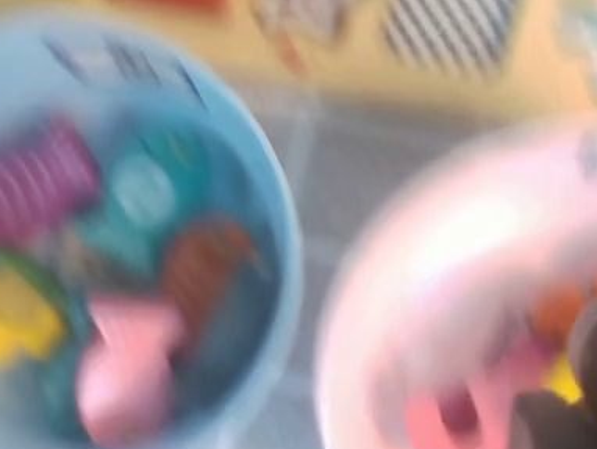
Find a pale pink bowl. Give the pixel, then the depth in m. 357,319, 0.222 m
